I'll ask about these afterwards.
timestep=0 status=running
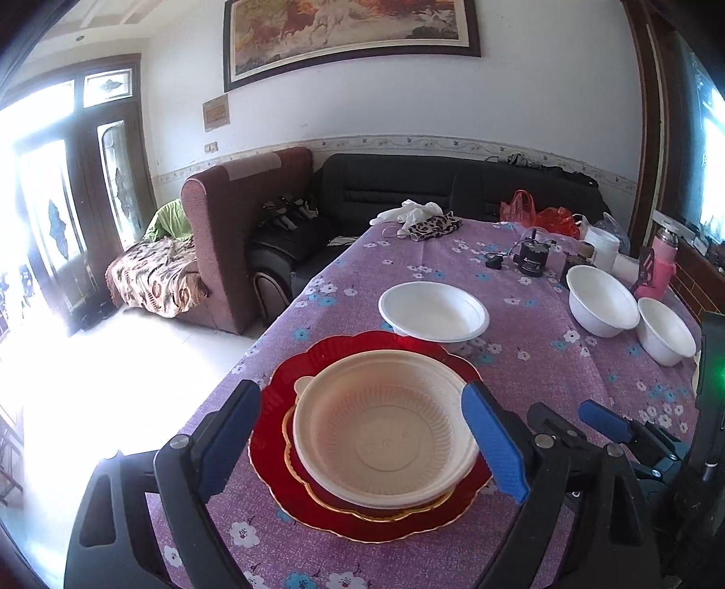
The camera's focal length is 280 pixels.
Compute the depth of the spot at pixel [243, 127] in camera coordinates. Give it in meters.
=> 1.75 meters.
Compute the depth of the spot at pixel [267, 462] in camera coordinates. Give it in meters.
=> 0.17 meters.
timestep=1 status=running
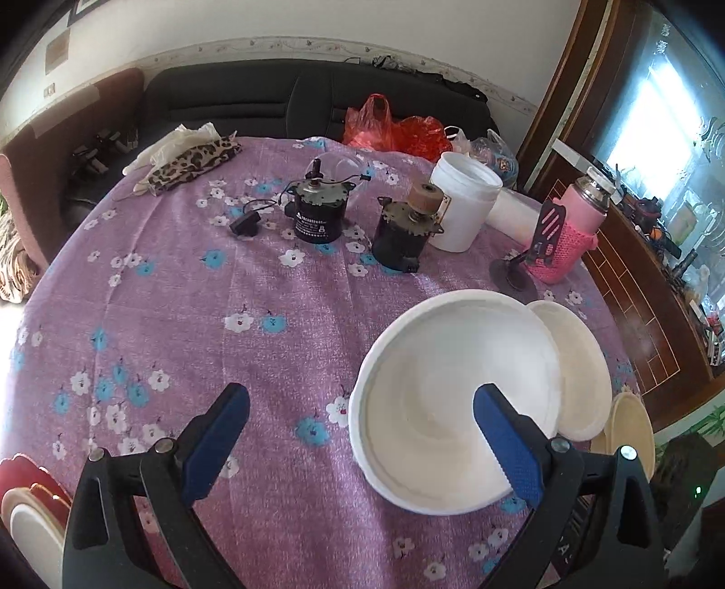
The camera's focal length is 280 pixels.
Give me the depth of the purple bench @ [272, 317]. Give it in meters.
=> 0.23 meters.
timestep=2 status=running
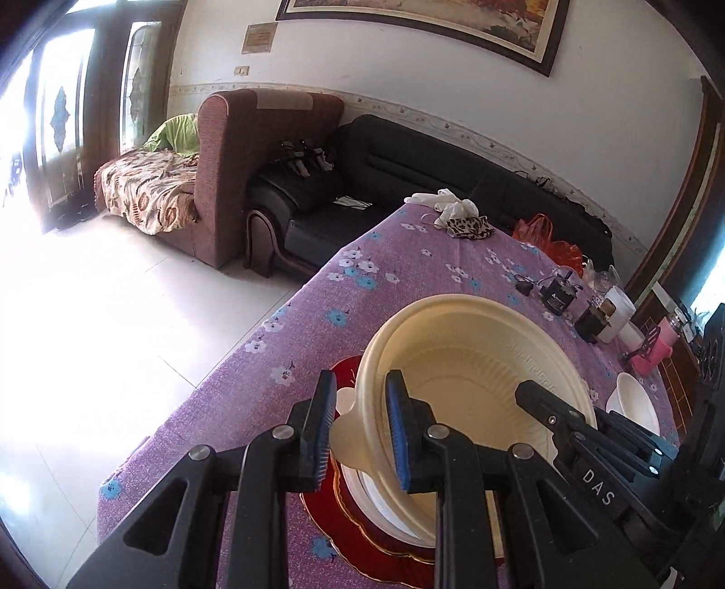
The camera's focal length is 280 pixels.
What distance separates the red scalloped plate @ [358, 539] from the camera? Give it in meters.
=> 0.12 meters.
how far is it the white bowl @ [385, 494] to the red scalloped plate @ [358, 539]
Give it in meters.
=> 0.08 meters.
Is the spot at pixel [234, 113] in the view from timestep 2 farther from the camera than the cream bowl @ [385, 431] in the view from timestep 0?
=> Yes.
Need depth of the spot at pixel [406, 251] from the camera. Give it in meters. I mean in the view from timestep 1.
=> 0.28 meters.
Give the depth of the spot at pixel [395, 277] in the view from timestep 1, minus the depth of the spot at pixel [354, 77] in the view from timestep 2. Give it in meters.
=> -1.08 meters.
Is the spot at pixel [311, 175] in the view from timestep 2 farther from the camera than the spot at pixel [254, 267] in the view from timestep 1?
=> Yes.
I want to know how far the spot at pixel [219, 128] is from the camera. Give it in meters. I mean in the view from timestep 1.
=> 0.94 meters.
